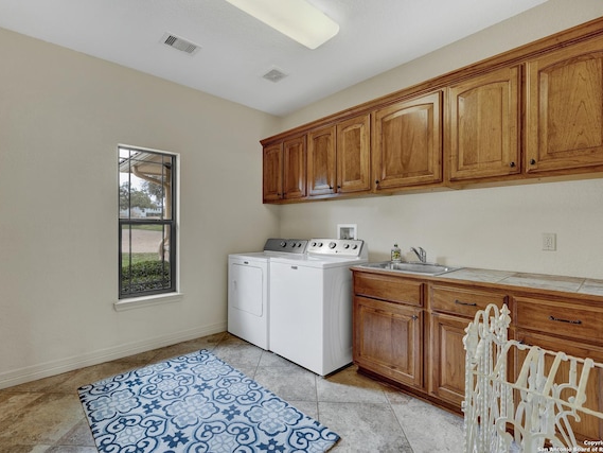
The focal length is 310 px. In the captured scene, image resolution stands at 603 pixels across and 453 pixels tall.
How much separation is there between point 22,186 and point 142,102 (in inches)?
49.5

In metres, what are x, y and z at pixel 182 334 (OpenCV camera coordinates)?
(-1.27, 1.15, 3.24)

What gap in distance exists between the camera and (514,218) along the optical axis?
7.55 ft

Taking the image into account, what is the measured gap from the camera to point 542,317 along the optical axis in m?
1.74

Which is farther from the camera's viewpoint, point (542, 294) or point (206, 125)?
point (206, 125)

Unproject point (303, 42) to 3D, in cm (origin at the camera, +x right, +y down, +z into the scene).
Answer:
(1, -143, 243)

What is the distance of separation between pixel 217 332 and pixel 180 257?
995 mm

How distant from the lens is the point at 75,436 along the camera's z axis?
5.86ft

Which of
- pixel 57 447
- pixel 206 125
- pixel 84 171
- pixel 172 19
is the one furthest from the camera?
pixel 206 125

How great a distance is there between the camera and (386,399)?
7.38 feet

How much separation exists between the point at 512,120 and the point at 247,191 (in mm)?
2689

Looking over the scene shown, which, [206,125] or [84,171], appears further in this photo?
[206,125]

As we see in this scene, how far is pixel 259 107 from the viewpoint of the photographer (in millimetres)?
3833

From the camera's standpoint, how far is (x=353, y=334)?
2.64 m

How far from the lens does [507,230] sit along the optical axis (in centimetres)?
233

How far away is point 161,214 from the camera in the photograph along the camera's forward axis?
3169 millimetres

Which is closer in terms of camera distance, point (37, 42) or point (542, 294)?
point (542, 294)

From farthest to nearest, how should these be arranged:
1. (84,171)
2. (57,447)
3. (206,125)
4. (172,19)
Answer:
1. (206,125)
2. (84,171)
3. (172,19)
4. (57,447)

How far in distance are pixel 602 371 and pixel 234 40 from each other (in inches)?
122

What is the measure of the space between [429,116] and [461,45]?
27.3 inches

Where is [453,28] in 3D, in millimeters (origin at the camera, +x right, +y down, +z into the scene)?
(1137, -1495, 2385)

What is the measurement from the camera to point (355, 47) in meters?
2.57

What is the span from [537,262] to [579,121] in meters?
0.93
